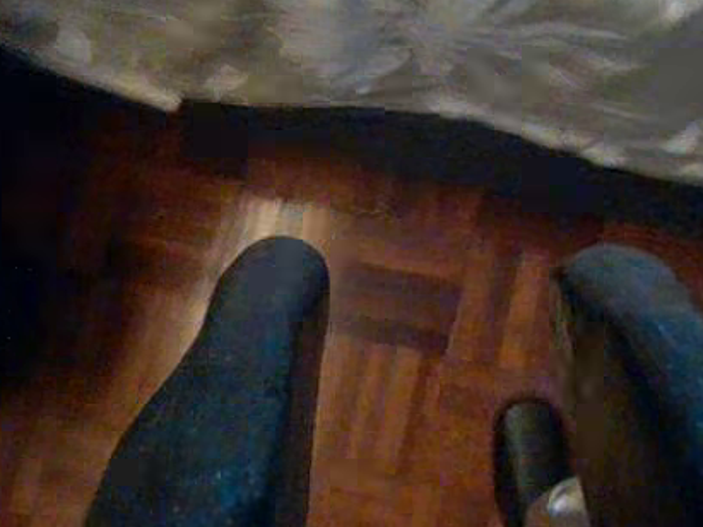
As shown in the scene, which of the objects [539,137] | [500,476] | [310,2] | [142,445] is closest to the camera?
[142,445]

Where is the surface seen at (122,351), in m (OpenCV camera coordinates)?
(-0.221, 0.085, 0.680)

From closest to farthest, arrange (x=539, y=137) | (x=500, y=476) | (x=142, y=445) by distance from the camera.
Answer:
(x=142, y=445) → (x=539, y=137) → (x=500, y=476)

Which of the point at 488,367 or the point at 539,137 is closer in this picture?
the point at 539,137

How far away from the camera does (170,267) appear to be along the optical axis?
0.687 m

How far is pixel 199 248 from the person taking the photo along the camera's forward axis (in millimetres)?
686

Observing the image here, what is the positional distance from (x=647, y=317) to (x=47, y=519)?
713 millimetres

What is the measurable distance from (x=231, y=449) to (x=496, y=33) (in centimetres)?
25.7

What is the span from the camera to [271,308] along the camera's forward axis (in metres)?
0.079

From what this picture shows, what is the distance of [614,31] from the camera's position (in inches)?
10.18

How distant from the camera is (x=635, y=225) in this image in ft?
2.067

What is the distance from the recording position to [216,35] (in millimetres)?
331

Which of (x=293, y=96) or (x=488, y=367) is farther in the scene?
(x=488, y=367)

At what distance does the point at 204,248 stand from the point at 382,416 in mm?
237

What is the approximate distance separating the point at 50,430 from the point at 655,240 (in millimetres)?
603

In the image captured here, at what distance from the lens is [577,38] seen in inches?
10.59

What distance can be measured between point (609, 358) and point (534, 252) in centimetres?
58.8

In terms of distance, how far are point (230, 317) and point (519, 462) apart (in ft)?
1.797

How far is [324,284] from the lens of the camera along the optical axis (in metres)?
0.097

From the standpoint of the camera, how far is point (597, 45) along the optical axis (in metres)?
0.269

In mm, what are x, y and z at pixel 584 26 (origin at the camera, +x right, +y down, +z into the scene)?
(91, -93, 261)

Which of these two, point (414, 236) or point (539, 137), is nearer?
point (539, 137)

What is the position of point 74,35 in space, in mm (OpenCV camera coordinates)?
(-145, -119, 362)
